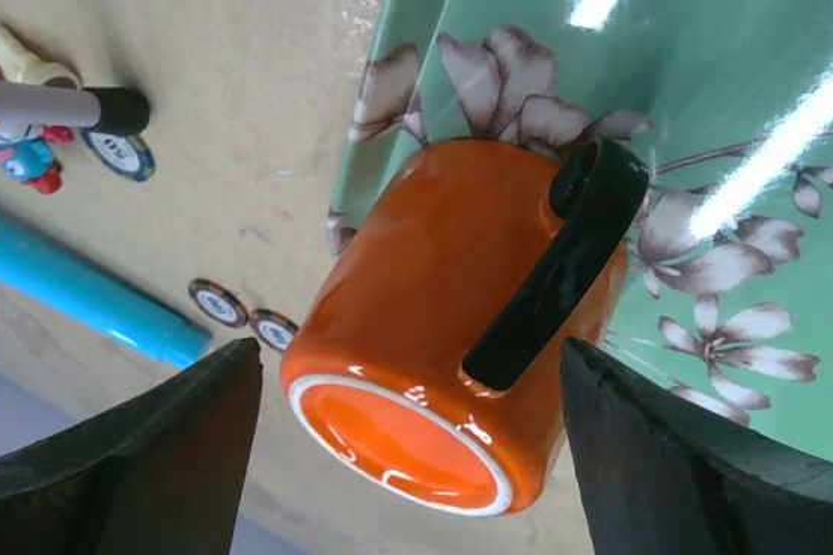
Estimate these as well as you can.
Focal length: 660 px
Q: Check whether the end effector's approach axis comes within 1.7 centimeters of the black handle.
A: no
Q: Looking at this photo, what's the depth of the tray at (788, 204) (centimeters)? Number only.
A: 17.2
Q: Tool tip moves 0.9 centimeters along its heading. Still short of the black handle afterwards?
A: yes
Q: How far apart are the fingertips and the mug (centimeters)? Number only.
A: 1.9
Q: how much left or right till im lined up with the tray
Measure in centimeters.
A: right by 10.1
